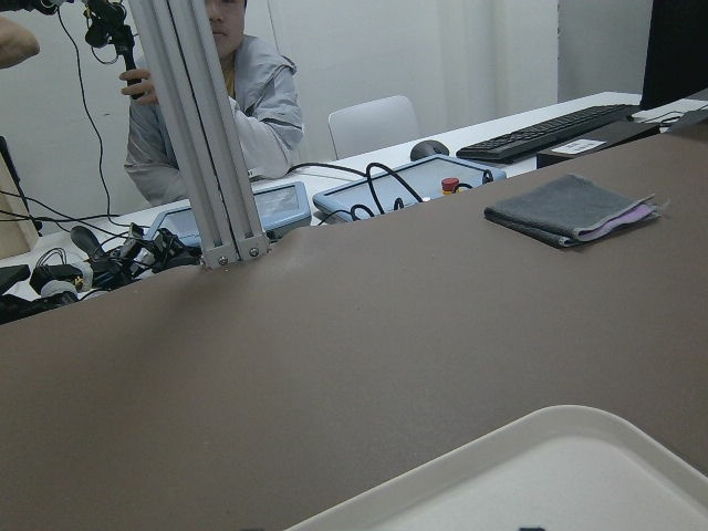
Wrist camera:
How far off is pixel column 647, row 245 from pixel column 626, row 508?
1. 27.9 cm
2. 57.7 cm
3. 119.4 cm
1.
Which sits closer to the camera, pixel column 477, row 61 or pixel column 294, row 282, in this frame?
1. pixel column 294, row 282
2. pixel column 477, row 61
1.
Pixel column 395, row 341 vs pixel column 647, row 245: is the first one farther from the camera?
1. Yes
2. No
2.
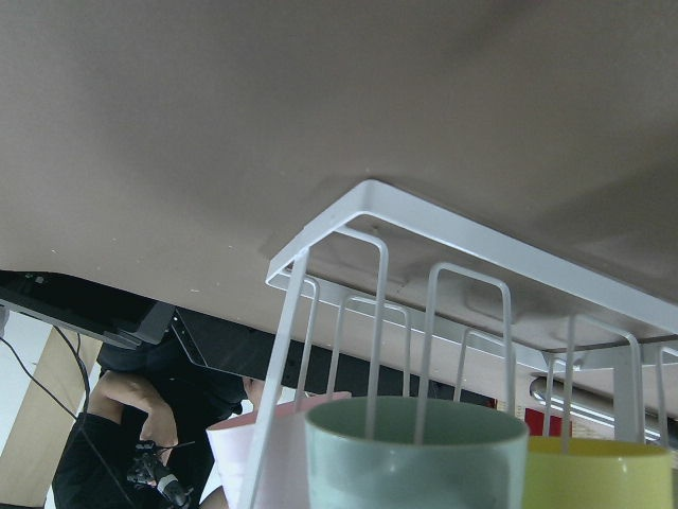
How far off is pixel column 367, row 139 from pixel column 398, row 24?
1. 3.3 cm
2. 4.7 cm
2.
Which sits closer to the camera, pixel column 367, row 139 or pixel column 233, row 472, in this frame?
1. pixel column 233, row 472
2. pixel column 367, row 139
2.
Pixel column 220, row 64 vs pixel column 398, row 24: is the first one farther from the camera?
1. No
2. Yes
2.
